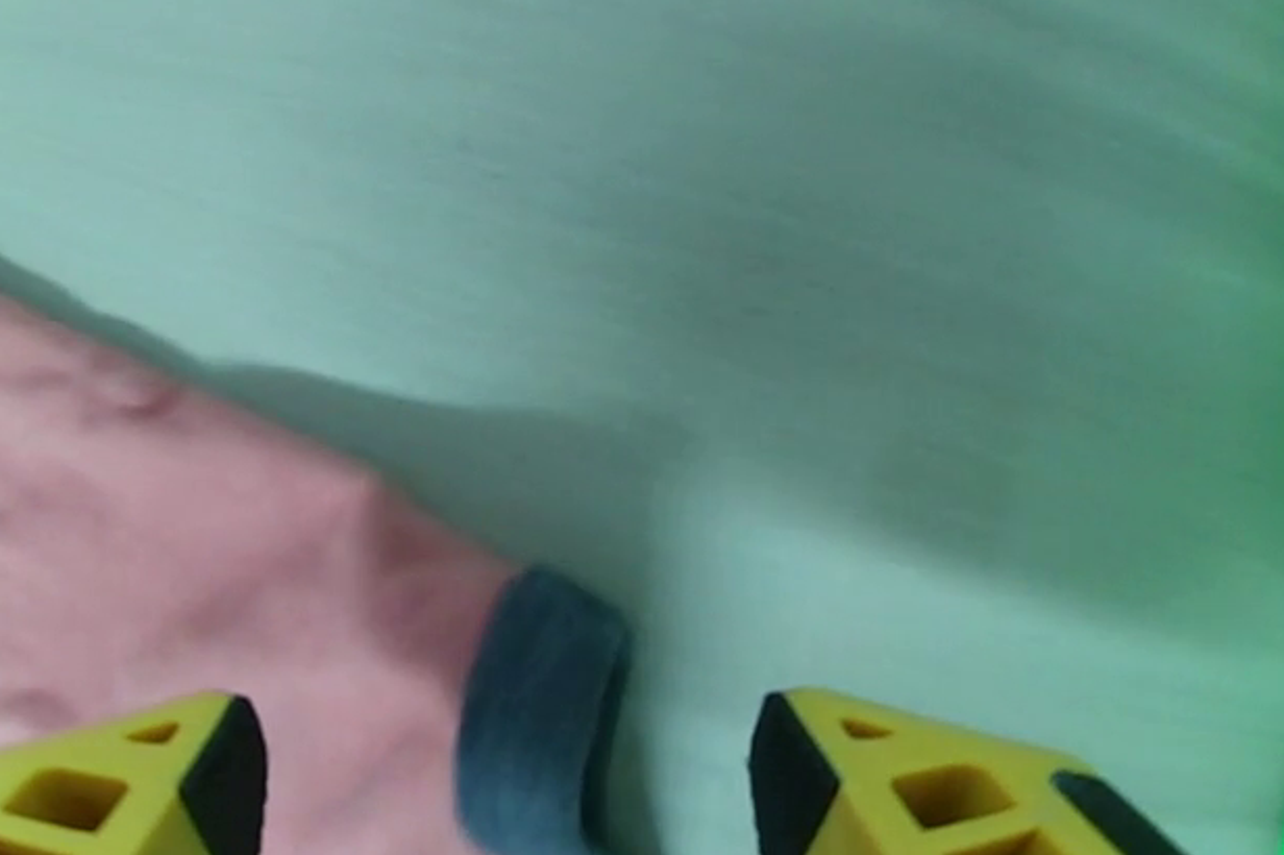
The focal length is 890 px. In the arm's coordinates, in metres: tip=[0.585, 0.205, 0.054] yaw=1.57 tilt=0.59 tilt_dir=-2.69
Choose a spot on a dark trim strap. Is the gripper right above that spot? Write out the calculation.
Dark trim strap: pixel (538, 695)
Spot straight below the gripper: (603, 650)
Gap right in the image ≈ -0.009 m
Gap up in the image ≈ -0.008 m
Image right, in the arm's axes = (cos(yaw), sin(yaw)) = (cos(1.57), sin(1.57)) = (0.001, 1.000)
Image up, in the arm's axes = (-sin(yaw), cos(yaw)) = (-1.000, 0.001)
Move = gap right · image right + gap up · image up = -0.009 · (0.001, 1.000) + (-0.008) · (-1.000, 0.001) = (0.008, -0.009) m
New position = tip + move = (0.585, 0.205) + (0.008, -0.009) = (0.593, 0.196) m
Length of the move = √(0.008² + (-0.009)²) = 0.012 m
Lined up (within 0.02 m)? 0.012 < 0.02, so yes
